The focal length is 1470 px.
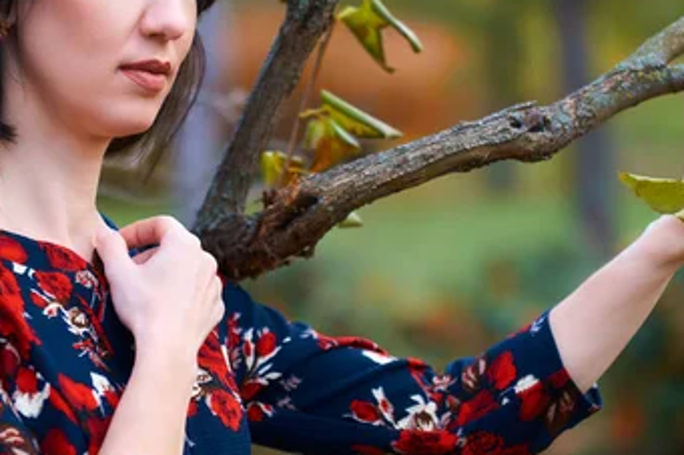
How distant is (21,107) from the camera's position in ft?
5.83

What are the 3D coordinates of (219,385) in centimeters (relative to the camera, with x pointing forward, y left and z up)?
(185, 15, -20)

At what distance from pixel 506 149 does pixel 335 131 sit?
1.31 feet

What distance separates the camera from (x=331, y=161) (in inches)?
88.1

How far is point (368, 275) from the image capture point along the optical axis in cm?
756

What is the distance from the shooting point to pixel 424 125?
2138 cm

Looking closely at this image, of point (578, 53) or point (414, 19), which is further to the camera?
point (414, 19)

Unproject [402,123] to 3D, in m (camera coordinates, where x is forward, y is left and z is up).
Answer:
(21.20, -0.87, 1.51)

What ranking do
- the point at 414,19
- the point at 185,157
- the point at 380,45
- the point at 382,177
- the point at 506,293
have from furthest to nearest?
the point at 414,19 → the point at 185,157 → the point at 506,293 → the point at 380,45 → the point at 382,177

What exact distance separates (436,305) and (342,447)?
4.83 metres

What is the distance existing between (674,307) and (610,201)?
21.1 ft

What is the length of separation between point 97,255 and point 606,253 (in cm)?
927

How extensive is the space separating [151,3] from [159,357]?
43 centimetres

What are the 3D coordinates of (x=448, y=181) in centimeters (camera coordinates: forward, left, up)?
(2378, -172, 75)

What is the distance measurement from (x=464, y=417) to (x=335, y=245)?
458 inches

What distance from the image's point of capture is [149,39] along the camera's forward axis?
176 centimetres

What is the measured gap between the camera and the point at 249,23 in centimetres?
2164

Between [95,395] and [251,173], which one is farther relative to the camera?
[251,173]

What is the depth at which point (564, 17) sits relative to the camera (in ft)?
41.1

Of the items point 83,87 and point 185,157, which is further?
point 185,157

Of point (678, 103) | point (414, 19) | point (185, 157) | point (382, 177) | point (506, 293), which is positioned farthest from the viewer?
point (678, 103)

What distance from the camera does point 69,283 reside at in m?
1.75

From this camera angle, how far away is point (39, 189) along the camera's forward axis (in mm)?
1802
